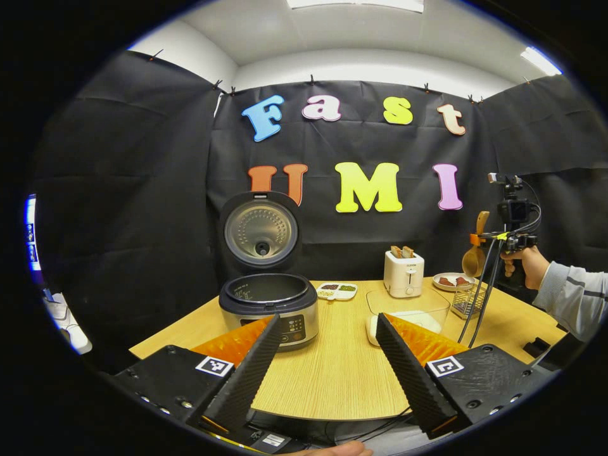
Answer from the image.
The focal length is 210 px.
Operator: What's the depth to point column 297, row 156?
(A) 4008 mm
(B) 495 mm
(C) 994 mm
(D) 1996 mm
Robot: C
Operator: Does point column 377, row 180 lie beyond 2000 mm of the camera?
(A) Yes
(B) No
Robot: B
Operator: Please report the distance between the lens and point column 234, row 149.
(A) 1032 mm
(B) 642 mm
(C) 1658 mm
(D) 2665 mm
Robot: A
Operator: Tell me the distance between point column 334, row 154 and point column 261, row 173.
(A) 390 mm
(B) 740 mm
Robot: A
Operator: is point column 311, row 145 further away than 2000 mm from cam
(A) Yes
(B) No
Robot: B
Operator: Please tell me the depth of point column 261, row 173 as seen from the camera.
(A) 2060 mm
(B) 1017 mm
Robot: B
